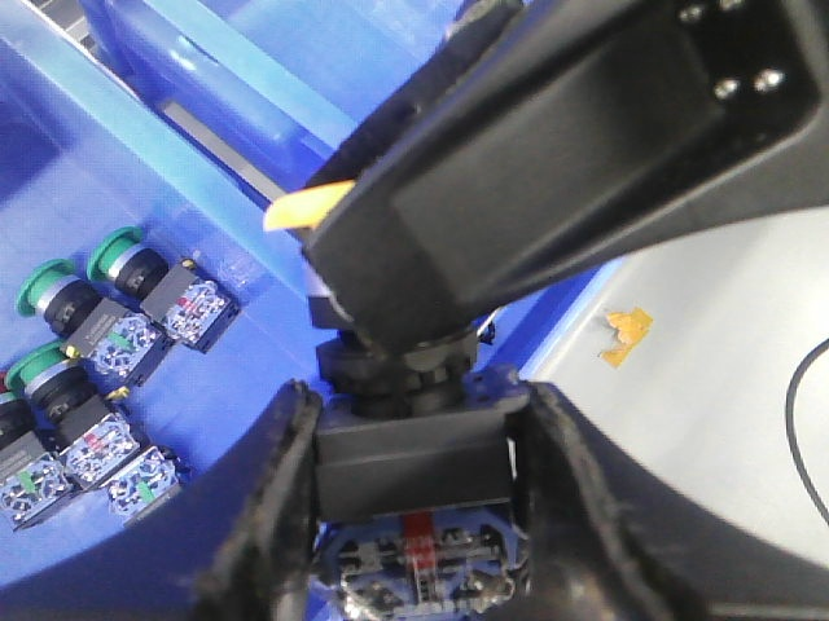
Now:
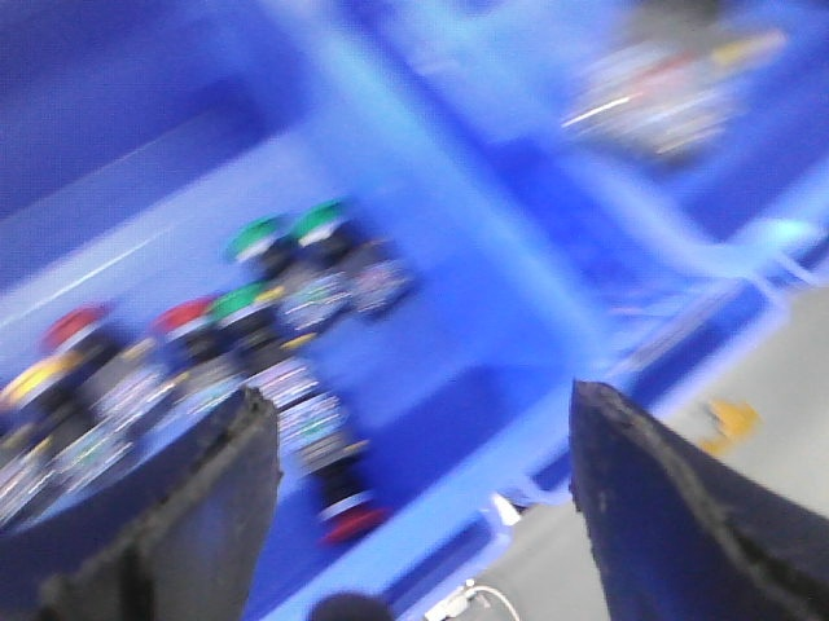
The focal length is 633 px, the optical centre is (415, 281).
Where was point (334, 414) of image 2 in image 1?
[167, 468]
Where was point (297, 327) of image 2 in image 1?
[110, 380]
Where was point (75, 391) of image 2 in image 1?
out of view
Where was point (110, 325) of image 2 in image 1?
out of view
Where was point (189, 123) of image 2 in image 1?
out of view
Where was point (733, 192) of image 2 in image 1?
hidden
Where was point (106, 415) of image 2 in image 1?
out of view
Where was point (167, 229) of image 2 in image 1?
out of view
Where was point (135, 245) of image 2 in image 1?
out of view
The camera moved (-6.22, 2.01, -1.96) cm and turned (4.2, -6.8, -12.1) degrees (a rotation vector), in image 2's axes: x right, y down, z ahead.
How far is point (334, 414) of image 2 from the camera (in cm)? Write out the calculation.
Match in image 1: (167, 468)
Lens distortion: small
Corrected for the turn = (167, 468) rotated by (-4.2, 6.8, 12.1) degrees = (208, 462)
Disparity in x = 208 − 334 = -126 px
Pixels from centre = 208 − 415 = -207 px
Depth = (focal length × move right − pixels from centre × move ahead) / disparity = (633 × (-6.22) − (-207) × (-1.96)) / (-126) = (-3937.26 − 405.72) / (-126) = -4342.98 / (-126) = 34.5 cm
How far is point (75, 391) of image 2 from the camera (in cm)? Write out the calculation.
Match in image 1: out of view, so can't triangulate
Estimated depth ≈ 35.9 cm
